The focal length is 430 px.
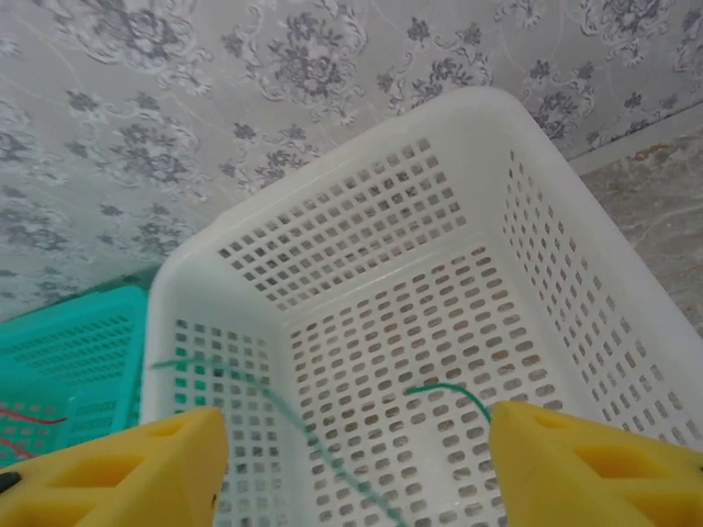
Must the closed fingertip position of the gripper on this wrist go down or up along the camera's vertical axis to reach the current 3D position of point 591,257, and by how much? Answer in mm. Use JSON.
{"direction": "up", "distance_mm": 38}

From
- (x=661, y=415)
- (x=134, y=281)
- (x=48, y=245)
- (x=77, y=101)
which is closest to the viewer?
(x=661, y=415)

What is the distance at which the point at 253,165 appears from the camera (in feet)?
0.932

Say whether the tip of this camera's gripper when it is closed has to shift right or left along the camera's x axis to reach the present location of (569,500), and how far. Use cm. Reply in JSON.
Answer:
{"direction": "right", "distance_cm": 3.0}

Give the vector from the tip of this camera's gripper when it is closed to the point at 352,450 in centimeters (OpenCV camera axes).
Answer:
(-0.2, 8.9, 19.2)

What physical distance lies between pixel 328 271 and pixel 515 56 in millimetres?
188

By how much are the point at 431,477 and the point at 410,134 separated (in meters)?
0.207

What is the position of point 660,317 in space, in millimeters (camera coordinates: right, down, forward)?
(111, 19, 153)

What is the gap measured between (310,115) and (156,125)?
0.090 m

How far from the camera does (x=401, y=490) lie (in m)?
0.261

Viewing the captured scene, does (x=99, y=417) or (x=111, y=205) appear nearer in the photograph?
(x=111, y=205)

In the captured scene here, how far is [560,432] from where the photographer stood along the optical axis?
0.246 ft

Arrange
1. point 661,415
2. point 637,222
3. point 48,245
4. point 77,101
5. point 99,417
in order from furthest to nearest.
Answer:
point 99,417 → point 48,245 → point 637,222 → point 77,101 → point 661,415

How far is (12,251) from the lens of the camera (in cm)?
31.1

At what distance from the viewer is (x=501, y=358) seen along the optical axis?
268 mm

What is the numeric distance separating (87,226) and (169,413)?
150 millimetres

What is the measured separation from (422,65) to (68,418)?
46.9 centimetres

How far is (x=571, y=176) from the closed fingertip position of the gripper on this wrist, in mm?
158

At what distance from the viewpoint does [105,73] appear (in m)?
0.218

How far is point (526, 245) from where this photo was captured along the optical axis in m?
0.253

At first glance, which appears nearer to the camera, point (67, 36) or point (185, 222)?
point (67, 36)

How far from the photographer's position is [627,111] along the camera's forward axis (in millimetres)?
300

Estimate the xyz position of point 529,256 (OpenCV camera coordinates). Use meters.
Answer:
(0.105, -0.005, 0.253)

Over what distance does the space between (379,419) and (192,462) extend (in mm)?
225

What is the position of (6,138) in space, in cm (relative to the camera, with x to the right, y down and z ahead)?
(-19.4, -7.0, 23.8)

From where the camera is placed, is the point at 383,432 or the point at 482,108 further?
the point at 383,432

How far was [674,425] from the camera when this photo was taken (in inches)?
6.23
